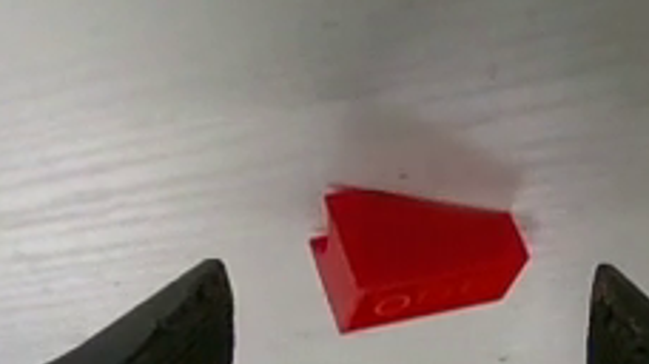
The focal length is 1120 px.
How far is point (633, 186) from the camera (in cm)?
19.0
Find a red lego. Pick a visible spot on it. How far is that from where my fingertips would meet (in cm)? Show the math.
Where the fingertips would meet: pixel (406, 286), depth ≈ 14.9 cm
Red lego: pixel (399, 257), depth ≈ 18.6 cm
Forward = object depth - fingertip depth = 18.6 - 14.9 = 3.7 cm
Right of the fingertips ≈ -0.3 cm
Down from the fingertips ≈ -0.1 cm
Total distance = √(forward² + right² + down²) = √(3.7² + (-0.3)² + (-0.1)²) = 3.7 cm
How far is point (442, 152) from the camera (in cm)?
18.3
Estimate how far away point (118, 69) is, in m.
0.165
